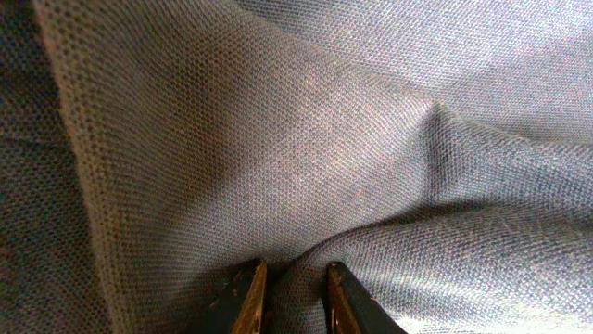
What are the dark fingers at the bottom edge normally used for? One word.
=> Gripping
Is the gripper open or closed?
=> The gripper is open, with a gap between its fingertips.
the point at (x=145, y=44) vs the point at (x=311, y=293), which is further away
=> The point at (x=311, y=293).
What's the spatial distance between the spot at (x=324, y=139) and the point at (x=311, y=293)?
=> Around 2 inches.
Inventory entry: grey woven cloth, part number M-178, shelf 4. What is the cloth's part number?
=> M-178
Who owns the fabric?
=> I can't tell from the photo who owns it.
